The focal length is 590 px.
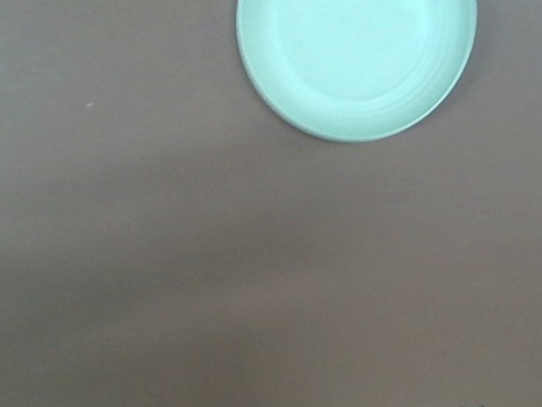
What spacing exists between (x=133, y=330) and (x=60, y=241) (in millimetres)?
129

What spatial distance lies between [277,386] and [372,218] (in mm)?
233

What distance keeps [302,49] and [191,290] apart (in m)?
0.291

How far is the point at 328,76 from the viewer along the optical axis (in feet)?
1.911

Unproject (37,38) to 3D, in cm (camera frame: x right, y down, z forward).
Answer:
(-23.4, -16.6, 61.4)

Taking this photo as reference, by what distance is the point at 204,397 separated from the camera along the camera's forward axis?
0.709 meters

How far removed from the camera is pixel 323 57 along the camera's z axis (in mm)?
578

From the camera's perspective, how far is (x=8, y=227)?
67.7 cm

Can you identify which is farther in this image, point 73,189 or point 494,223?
point 73,189

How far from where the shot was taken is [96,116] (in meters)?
0.629

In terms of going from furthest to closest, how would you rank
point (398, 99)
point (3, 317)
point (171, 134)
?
point (3, 317)
point (171, 134)
point (398, 99)

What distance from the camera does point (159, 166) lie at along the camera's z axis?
0.636 meters

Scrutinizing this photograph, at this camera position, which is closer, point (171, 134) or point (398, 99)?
point (398, 99)

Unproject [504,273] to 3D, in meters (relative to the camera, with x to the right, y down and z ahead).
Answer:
(0.254, 0.076, 0.620)

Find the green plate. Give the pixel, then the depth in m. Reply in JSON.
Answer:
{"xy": [357, 16], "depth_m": 0.563}

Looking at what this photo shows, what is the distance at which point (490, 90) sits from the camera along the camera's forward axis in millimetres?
571

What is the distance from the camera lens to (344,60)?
577mm

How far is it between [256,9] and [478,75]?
0.227 meters
